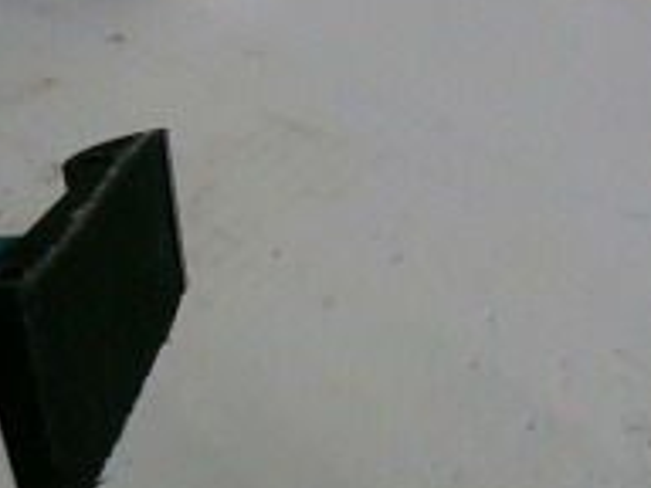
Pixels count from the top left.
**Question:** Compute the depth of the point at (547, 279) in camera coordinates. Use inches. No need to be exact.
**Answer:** 10 in

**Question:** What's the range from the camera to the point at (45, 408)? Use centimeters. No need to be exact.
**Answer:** 8 cm

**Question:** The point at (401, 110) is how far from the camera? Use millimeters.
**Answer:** 342 mm

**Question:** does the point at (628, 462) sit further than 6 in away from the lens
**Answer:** yes

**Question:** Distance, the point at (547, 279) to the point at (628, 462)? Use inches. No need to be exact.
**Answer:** 3 in

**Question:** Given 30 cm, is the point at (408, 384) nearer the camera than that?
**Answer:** yes

